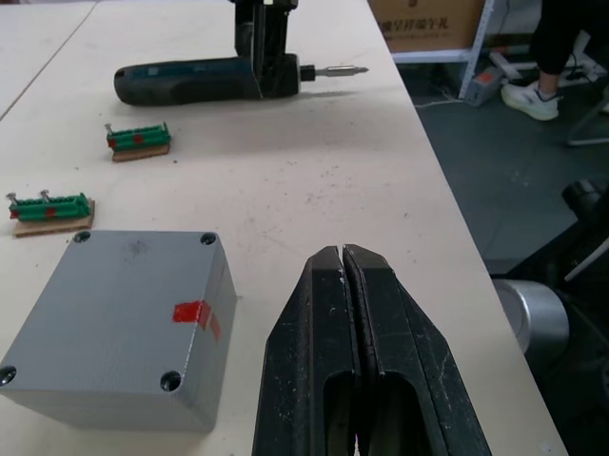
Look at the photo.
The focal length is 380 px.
Q1. Is pixel x=345, y=203 nearer than 0.17 metres to the camera or not? (yes/no)
A1. no

Q2. Tell me how far into the scene pixel x=78, y=308 sits, measured from the camera. Measure in m. A rough figure will do. Number only.
A2. 0.16

Q3. What's the extra depth of pixel x=108, y=433 beyond pixel x=162, y=409? Measure in m. A rough figure will do. Number only.
A3. 0.03

Q4. Less than 0.4 metres from the camera: is that where pixel x=187, y=198 is? (yes/no)
A4. yes

Q5. Need depth of pixel x=37, y=305 from the camera. Measure in m. A rough figure will do. Number only.
A5. 0.16

Q6. How far does the camera sit from pixel x=384, y=349? Measure in m. A rough figure will do. Number only.
A6. 0.06

Q7. In the actual world, pixel x=384, y=349 is how far from pixel x=345, y=203? Measure in m. A rough figure will do. Number only.
A7. 0.21

Q8. How much distance lies between pixel x=108, y=433 and pixel x=162, y=409, point to point? Measure in m. A rough figure will do. Number only.
A8. 0.05

